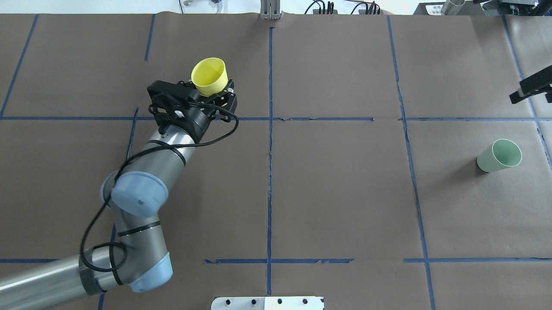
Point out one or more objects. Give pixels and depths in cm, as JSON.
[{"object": "green plastic cup", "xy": [503, 153], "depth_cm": 82.1}, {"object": "metal cup", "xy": [450, 7], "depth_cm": 107.4}, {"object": "aluminium frame post", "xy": [270, 9], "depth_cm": 99.0}]
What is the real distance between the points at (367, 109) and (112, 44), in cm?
84.7
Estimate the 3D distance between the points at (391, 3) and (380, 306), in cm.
108.0
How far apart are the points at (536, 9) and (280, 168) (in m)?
1.16
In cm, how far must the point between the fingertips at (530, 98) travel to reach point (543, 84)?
10.7
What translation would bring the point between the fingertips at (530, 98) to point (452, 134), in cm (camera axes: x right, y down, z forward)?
-0.6, 5.7, 26.6
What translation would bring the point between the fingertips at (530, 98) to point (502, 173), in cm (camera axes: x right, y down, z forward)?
10.2, 16.7, 21.3
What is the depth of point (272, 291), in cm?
73.2
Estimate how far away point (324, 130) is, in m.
0.89
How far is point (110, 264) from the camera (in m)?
0.51
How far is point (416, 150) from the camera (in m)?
0.86
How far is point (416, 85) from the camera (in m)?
0.94
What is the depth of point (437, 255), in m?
0.76
